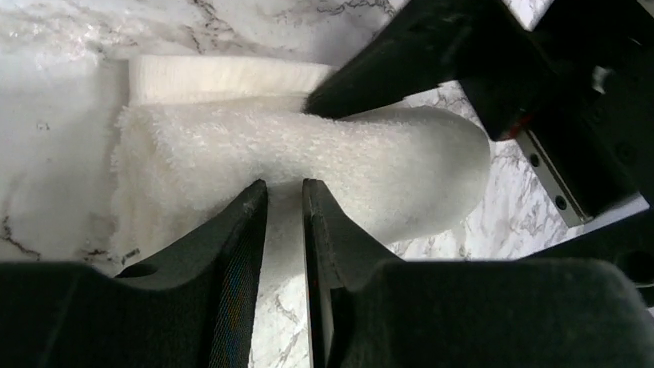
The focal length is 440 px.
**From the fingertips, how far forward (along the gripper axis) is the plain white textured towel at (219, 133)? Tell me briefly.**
0.7 centimeters along the approach axis.

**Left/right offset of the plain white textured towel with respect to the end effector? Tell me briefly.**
From here, 1.9 centimeters to the left.

